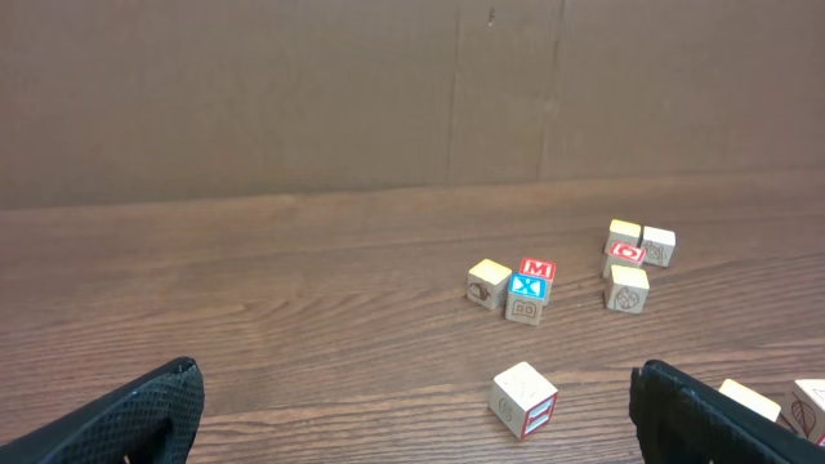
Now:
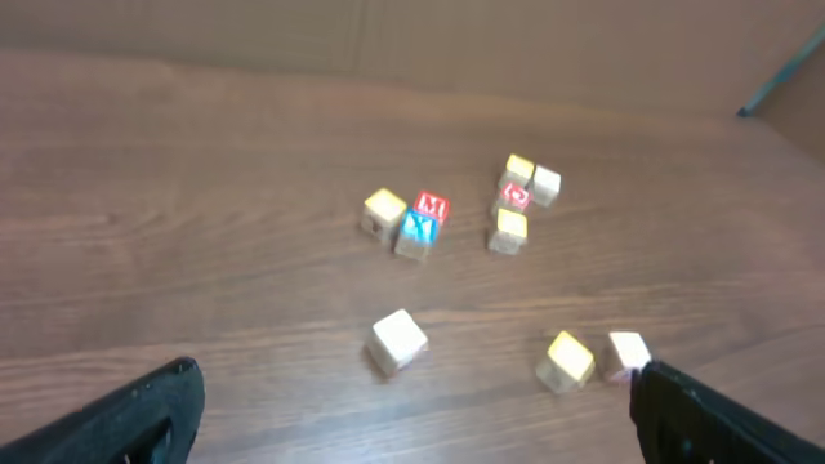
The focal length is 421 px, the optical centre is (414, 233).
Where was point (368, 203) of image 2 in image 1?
[472, 271]
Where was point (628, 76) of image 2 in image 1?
[723, 140]
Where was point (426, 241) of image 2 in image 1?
[537, 299]
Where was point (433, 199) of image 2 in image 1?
[538, 263]
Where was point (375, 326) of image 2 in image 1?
[496, 379]
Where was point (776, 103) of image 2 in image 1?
out of view
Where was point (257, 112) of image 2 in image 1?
[364, 218]
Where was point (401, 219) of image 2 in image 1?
[508, 283]
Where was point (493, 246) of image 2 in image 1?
[613, 306]
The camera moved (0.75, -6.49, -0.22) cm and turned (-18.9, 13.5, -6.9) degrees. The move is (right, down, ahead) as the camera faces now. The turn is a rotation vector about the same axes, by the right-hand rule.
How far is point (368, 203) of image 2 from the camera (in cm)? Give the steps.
In image 1: (472, 271)
Lens distortion: small
With the camera's turn undone = (472, 271) rotated by (18.9, -13.5, 6.9) degrees = (375, 131)
Disparity in y = 131 - 203 = -72 px
Pixels from centre = 131 - 233 = -102 px
Depth = (focal length × move down - pixels from centre × move ahead) / disparity = (421 × (-6.49) - (-102) × (-0.22)) / (-72) = (-2732.29 - 22.44) / (-72) = -2754.73 / (-72) = 38.3 cm
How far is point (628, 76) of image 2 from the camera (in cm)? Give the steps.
In image 1: (723, 140)
Lens distortion: small
With the camera's turn undone = (723, 140) rotated by (18.9, -13.5, 6.9) degrees = (631, 36)
Disparity in y = 36 - 76 = -40 px
Pixels from centre = 36 - 233 = -197 px
Depth = (focal length × move down - pixels from centre × move ahead) / disparity = (421 × (-6.49) - (-197) × (-0.22)) / (-40) = (-2732.29 - 43.34) / (-40) = -2775.63 / (-40) = 69.4 cm
